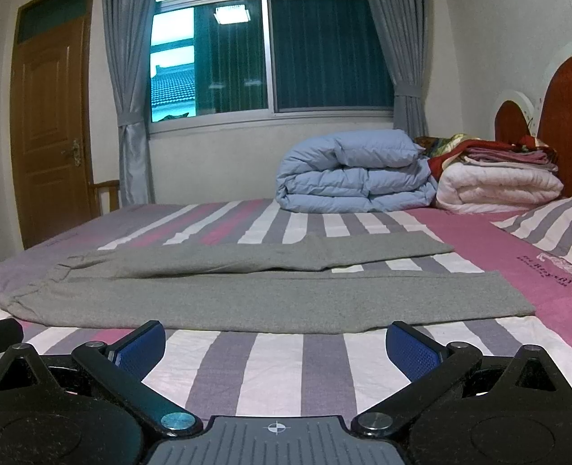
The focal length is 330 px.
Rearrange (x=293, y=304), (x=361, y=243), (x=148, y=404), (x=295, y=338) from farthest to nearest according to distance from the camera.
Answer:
(x=361, y=243) → (x=293, y=304) → (x=295, y=338) → (x=148, y=404)

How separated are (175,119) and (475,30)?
192.3 cm

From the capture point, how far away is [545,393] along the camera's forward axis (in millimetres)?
53

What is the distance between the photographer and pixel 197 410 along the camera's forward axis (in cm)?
25.4

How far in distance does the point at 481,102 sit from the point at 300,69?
44.07 inches

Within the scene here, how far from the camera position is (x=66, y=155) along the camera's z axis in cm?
191.1

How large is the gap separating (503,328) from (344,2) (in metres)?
2.21

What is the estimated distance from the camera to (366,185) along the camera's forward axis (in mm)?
1091

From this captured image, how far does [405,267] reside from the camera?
1.874 feet

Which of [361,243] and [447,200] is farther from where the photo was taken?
[447,200]

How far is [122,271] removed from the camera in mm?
578

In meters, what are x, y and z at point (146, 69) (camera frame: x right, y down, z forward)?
(-0.865, -1.031, 1.801)

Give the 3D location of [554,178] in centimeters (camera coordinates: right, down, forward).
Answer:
(101.0, -21.6, 95.0)

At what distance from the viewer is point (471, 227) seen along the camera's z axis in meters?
0.81

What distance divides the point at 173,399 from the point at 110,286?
33.2 centimetres

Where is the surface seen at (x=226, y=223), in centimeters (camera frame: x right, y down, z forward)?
(-17.9, -2.6, 100.1)

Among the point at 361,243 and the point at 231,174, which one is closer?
the point at 361,243

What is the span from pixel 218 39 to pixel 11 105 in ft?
5.57

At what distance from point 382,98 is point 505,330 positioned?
1921 millimetres

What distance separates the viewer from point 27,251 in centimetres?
84.0

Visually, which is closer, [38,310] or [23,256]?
[38,310]

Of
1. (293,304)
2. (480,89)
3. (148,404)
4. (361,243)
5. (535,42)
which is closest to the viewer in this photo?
(148,404)

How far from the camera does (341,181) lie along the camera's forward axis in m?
1.10
